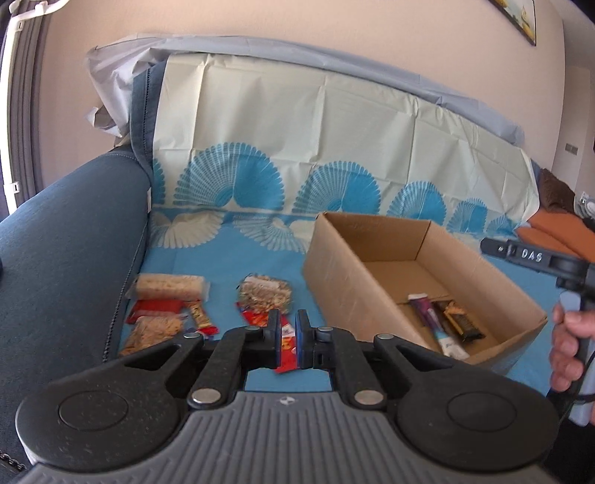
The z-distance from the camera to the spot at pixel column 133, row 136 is 51cm.
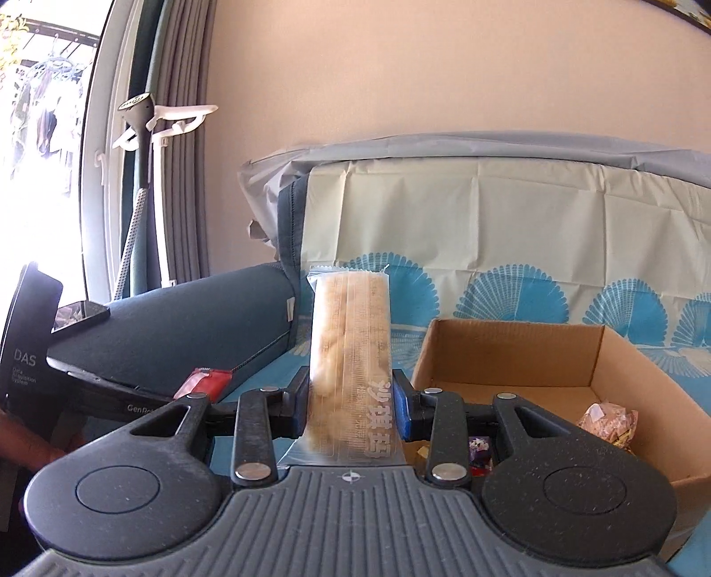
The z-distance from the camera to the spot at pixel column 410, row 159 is 72cm.
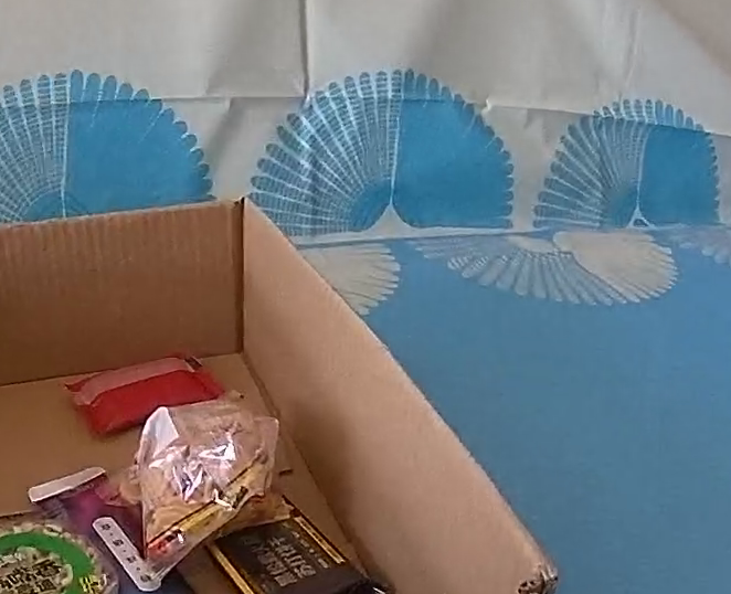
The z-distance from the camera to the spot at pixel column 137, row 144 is 68cm.
